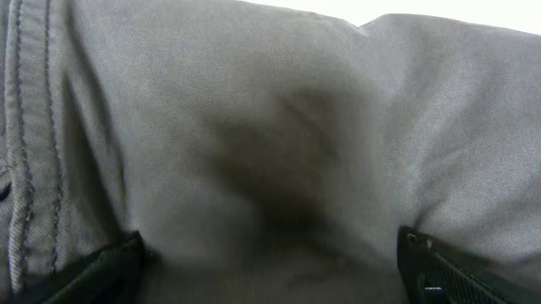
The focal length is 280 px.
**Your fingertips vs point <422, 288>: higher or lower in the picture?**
Higher.

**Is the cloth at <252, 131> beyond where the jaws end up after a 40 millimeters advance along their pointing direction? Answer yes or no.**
No.

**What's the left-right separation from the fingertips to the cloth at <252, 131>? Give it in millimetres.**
7 millimeters to the left.

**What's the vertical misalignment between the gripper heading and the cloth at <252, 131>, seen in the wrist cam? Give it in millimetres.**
34 millimeters up.

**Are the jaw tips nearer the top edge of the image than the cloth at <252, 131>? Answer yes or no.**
No.

